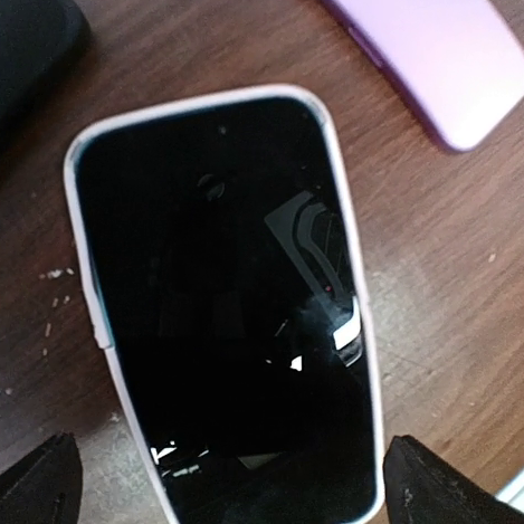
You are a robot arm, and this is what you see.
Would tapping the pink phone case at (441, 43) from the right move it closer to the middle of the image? yes
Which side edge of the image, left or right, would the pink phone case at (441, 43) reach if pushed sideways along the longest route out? left
